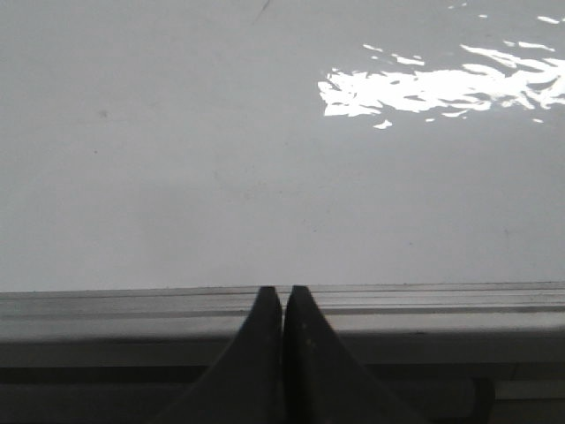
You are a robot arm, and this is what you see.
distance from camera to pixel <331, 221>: 18.3 cm
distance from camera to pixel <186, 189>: 19.3 cm
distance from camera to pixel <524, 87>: 19.0 cm
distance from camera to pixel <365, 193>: 18.5 cm
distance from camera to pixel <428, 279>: 17.3 cm
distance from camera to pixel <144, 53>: 21.2 cm
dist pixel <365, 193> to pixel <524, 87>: 8.3 cm
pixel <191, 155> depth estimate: 19.7 cm
